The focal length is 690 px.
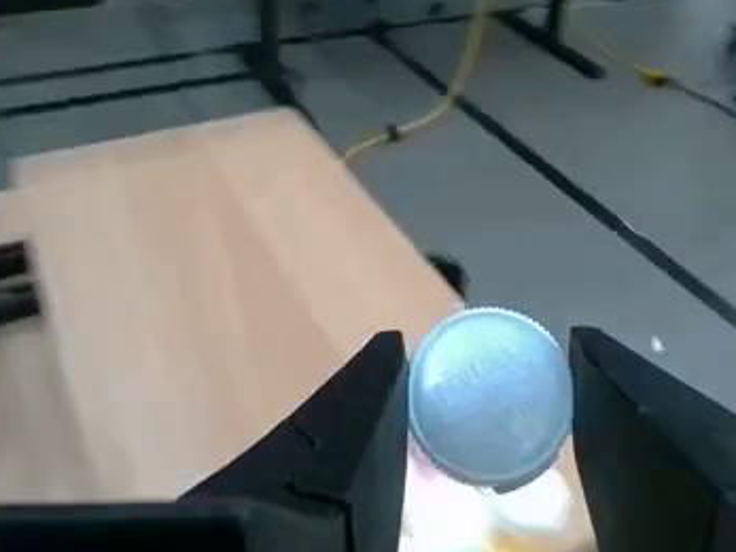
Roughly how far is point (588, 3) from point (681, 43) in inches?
23.35

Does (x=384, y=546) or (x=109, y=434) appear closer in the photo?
(x=384, y=546)

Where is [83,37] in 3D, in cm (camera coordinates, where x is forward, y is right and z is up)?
(292.2, -118.2, 100.0)

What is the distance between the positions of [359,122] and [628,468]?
97.94 inches

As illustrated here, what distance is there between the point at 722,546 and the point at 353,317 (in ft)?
1.011

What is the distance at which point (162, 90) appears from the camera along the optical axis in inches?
102.73

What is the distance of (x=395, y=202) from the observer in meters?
2.138

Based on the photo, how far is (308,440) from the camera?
0.071 metres

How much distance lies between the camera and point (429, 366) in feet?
0.339

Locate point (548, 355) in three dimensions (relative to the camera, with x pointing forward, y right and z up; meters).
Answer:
(0.102, 0.027, -0.012)

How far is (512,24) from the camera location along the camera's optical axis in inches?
128.12

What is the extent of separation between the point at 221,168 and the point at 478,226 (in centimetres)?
166.4

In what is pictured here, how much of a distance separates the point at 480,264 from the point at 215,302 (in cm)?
161.0

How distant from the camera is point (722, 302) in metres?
1.841

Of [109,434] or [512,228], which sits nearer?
[109,434]

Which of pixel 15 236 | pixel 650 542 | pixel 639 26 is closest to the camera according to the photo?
pixel 650 542

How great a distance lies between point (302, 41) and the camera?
117.84 inches

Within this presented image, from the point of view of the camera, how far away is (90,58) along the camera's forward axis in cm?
277.4

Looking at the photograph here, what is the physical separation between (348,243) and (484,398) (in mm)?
311

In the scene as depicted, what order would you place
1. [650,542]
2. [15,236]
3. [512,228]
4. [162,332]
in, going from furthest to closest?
[512,228], [15,236], [162,332], [650,542]

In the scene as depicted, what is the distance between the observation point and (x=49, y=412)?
0.489 metres

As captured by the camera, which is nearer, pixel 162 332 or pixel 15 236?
pixel 162 332

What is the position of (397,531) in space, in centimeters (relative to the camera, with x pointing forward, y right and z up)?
(8.9, 0.4, -3.3)
